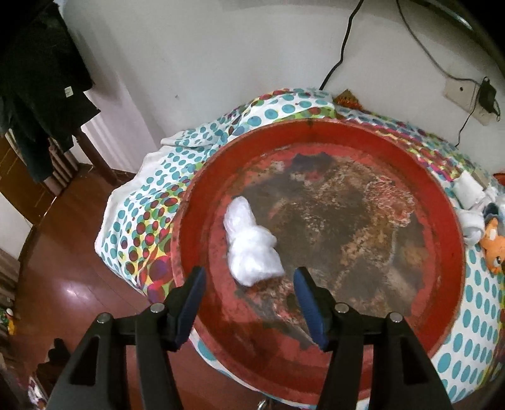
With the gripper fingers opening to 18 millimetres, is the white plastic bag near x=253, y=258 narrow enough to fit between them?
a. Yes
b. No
b.
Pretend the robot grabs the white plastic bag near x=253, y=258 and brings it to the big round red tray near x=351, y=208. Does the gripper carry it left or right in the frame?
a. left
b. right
b.
